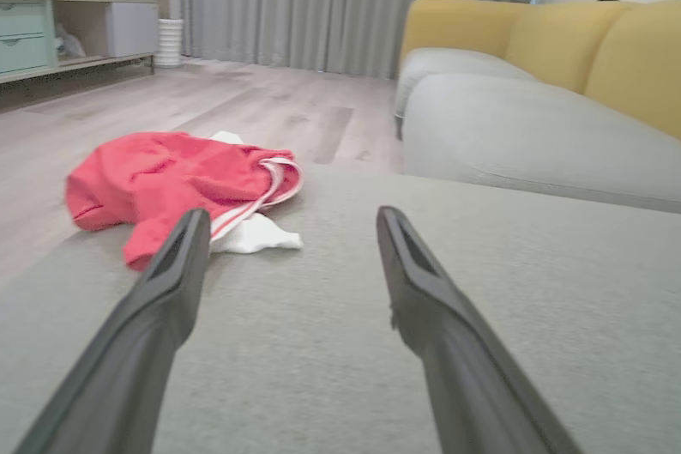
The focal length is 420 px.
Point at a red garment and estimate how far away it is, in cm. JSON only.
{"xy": [163, 189], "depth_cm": 30.4}
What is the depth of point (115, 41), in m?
2.52
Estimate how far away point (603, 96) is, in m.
1.39
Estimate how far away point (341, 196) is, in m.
0.43
